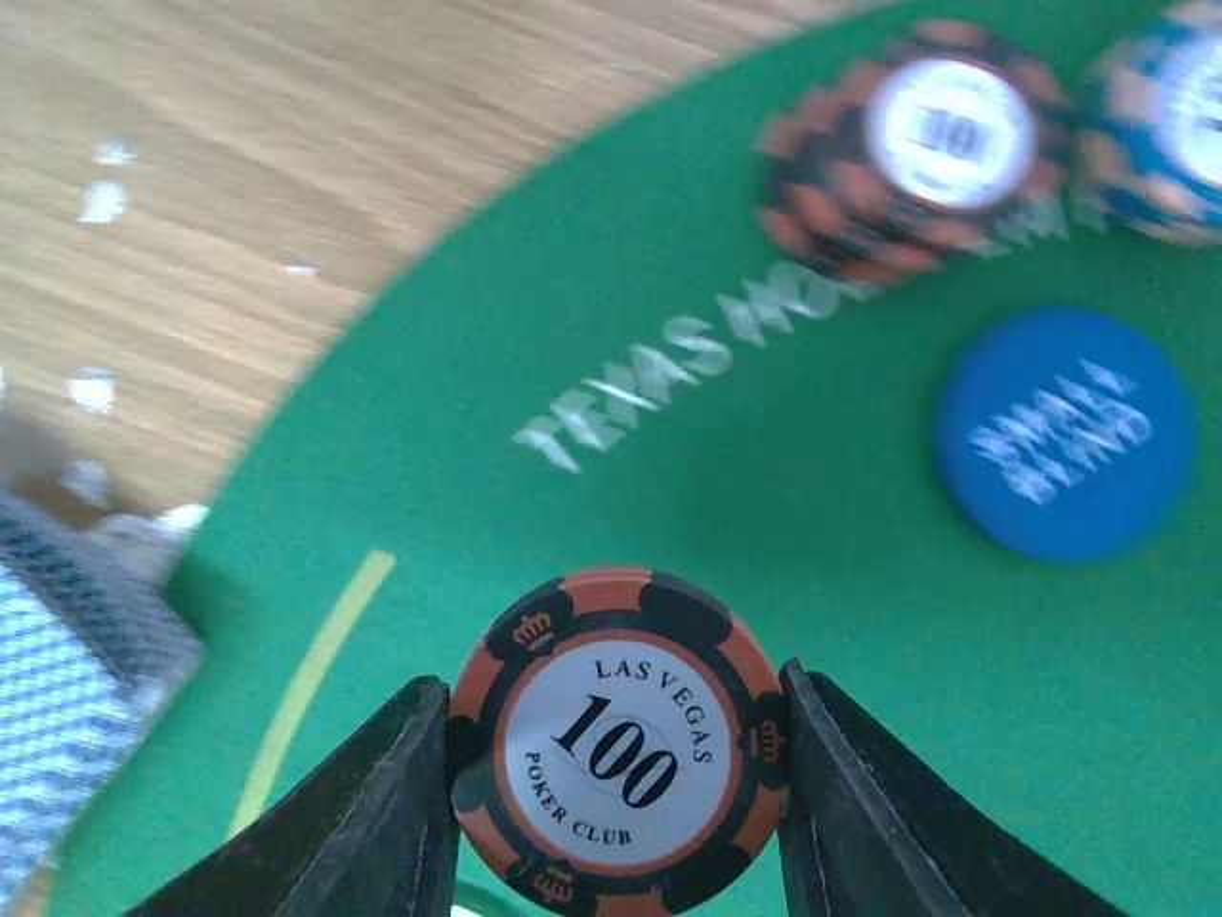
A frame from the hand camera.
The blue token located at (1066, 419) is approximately 5.0 centimetres in width.
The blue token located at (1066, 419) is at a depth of 14.4 centimetres.
